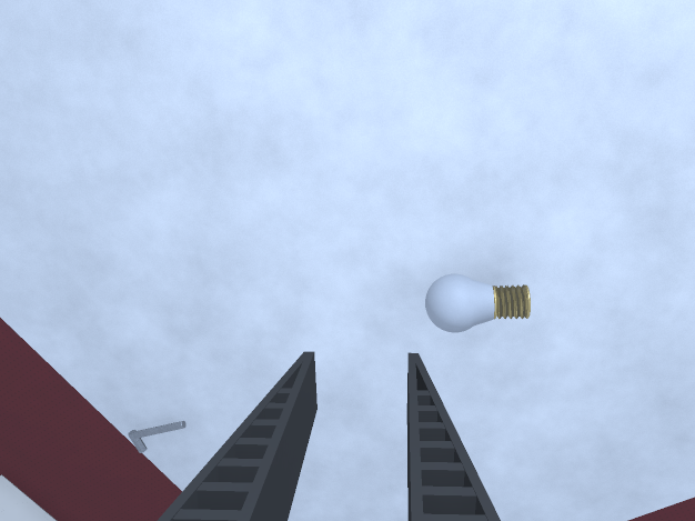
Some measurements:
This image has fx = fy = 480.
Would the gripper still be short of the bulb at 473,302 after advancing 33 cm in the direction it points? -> No.
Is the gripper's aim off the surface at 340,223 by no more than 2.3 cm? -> No.
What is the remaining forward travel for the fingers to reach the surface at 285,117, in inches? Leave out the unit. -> 9.6
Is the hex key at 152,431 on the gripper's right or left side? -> left
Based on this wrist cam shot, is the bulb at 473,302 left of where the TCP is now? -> No.
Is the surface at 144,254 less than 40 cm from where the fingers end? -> Yes.
